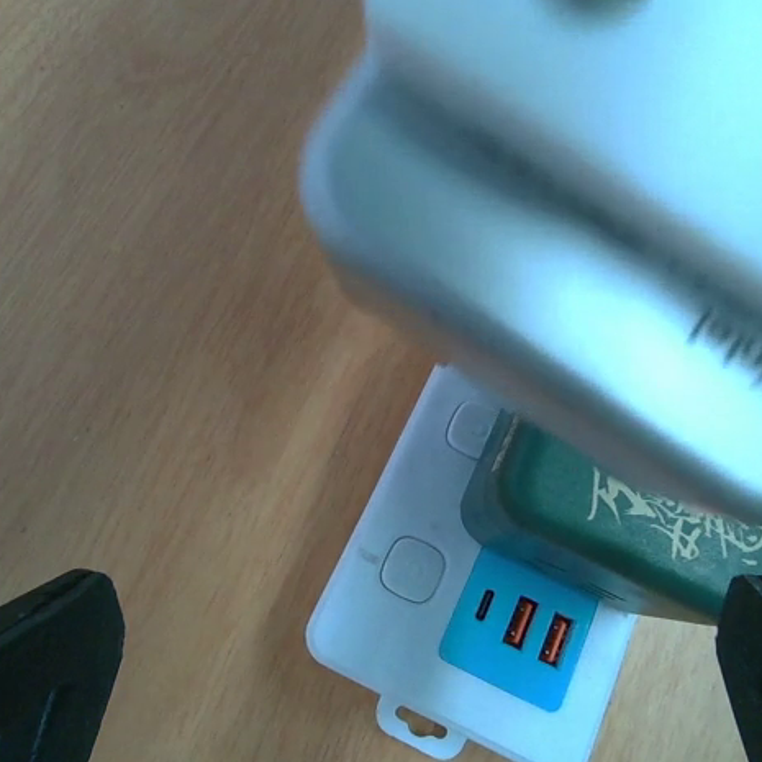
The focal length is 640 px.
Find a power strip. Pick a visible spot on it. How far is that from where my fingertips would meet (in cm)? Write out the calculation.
Where the fingertips would meet: at (420, 610), depth ≈ 9.5 cm
Power strip: at (405, 605), depth ≈ 16.6 cm
Forward = object depth - fingertip depth = 16.6 - 9.5 = 7.1 cm
Right of the fingertips ≈ -0.3 cm
Down from the fingertips ≈ 2.4 cm
Straight-line distance = √(forward² + right² + down²) = √(7.1² + (-0.3)² + 2.4²) = 7.5 cm
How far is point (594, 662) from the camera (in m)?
0.164
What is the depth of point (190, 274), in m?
0.224
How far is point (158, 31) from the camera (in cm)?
25.5
